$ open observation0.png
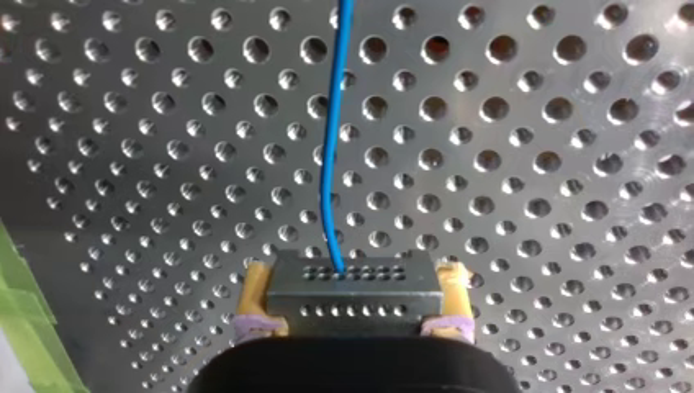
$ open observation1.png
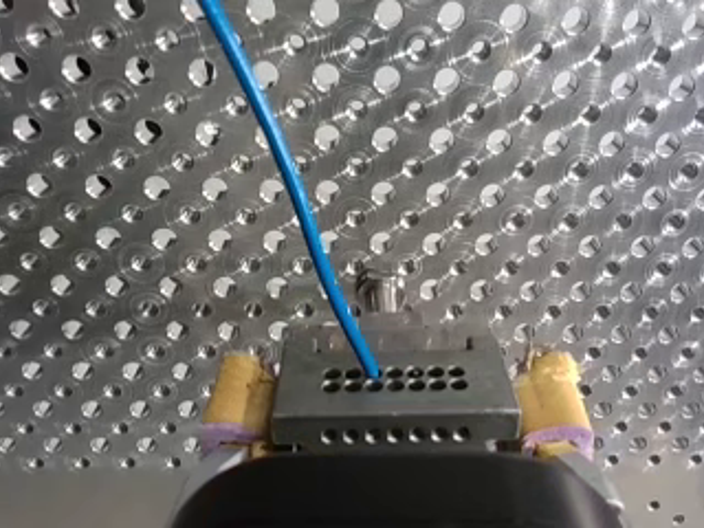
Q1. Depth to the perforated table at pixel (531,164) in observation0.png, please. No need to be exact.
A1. about 7 inches

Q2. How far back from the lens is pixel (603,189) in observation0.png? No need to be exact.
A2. about 7 inches

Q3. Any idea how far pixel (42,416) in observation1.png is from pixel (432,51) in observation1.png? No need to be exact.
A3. about 9 inches

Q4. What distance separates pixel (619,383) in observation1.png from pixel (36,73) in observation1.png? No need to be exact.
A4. about 10 inches

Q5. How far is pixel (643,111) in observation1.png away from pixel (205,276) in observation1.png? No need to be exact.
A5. about 7 inches

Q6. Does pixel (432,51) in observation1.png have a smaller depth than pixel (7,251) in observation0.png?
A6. yes

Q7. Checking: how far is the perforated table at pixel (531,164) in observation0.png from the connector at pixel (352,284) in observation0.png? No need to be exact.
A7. about 4 inches

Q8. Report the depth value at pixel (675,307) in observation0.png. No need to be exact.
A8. about 8 inches

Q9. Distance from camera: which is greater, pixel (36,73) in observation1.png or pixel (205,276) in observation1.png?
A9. pixel (205,276) in observation1.png

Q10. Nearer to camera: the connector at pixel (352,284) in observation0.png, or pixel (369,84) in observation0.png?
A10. the connector at pixel (352,284) in observation0.png

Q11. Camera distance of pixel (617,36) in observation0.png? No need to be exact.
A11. about 6 inches

